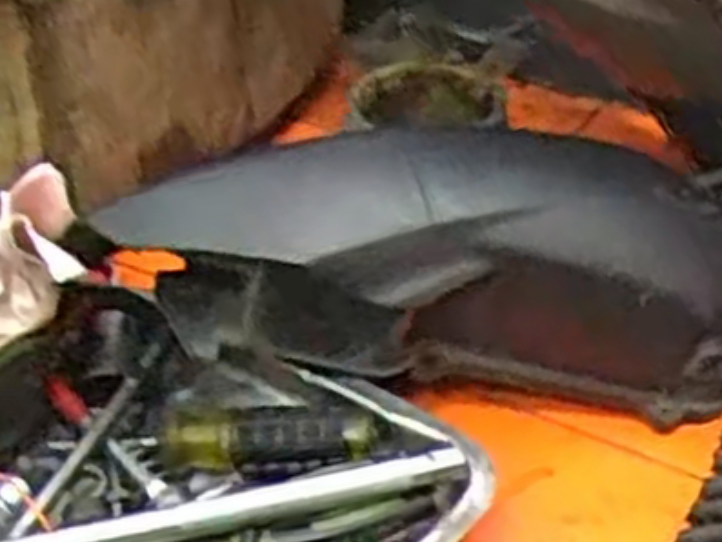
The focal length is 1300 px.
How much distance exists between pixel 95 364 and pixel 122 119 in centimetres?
16.4

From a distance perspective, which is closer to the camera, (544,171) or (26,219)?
(26,219)

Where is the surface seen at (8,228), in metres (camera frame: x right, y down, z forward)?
(-0.162, -0.020, 0.607)

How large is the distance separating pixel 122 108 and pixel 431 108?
18.7cm

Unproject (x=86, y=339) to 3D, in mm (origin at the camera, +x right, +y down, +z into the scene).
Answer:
(-142, 35, 684)

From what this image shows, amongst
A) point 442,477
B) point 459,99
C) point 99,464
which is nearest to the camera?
point 442,477

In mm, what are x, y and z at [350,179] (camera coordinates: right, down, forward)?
(-6, -47, 673)

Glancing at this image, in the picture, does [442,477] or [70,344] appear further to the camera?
[70,344]

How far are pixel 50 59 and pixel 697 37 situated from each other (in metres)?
0.36

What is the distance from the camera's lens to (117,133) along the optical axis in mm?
770

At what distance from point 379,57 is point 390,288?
0.38 metres

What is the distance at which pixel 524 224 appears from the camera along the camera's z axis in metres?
0.65

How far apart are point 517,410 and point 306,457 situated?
114 millimetres

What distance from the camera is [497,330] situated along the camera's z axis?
0.65 m

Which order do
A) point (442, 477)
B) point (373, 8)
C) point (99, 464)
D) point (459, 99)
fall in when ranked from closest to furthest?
1. point (442, 477)
2. point (99, 464)
3. point (459, 99)
4. point (373, 8)

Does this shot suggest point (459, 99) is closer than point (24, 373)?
No

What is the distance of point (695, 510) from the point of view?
602 millimetres

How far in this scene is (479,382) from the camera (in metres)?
0.66

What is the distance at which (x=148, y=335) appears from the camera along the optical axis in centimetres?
68.6

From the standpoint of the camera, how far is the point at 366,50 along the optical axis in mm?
951

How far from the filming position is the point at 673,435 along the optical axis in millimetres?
660

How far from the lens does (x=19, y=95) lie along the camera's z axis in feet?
2.36

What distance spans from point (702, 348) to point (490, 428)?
0.12 meters
